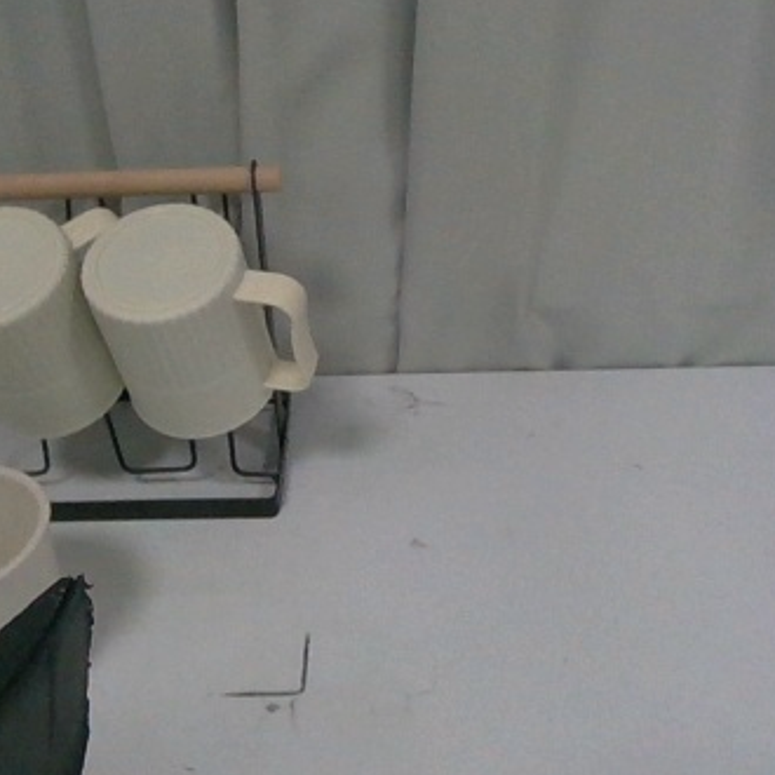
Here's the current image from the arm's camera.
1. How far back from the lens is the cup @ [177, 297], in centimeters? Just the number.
41.5
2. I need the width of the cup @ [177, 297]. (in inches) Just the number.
3.5
